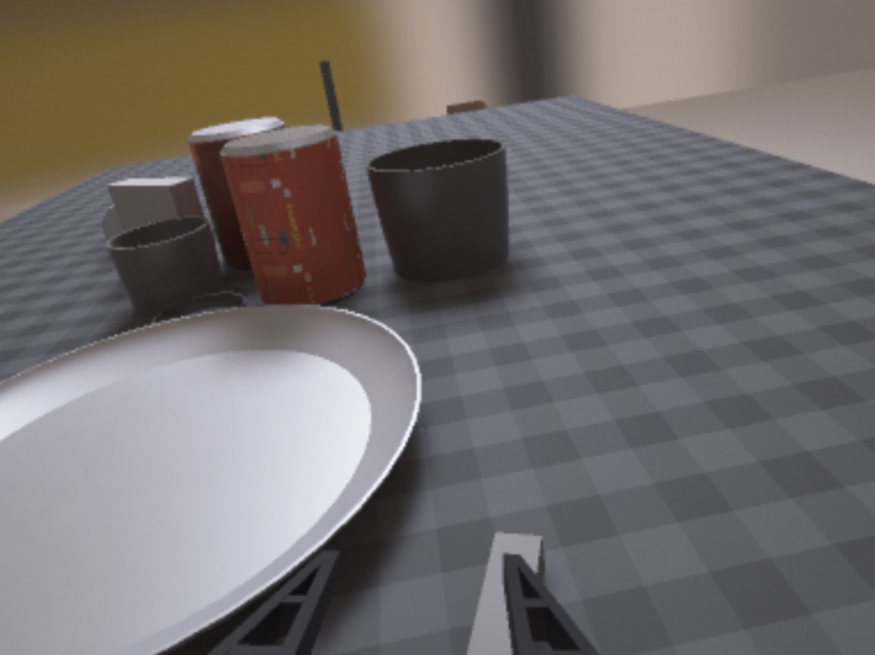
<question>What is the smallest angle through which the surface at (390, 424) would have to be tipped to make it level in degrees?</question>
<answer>30</answer>
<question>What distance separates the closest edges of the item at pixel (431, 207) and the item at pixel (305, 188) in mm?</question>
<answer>15</answer>
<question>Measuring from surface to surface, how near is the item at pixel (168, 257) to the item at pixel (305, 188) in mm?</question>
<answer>36</answer>
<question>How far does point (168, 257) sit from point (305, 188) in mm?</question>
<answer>117</answer>
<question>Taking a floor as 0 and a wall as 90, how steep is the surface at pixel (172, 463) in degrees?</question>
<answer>0</answer>
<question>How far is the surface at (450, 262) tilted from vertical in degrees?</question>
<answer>6</answer>
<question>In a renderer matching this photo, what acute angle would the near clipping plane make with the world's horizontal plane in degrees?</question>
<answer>64</answer>
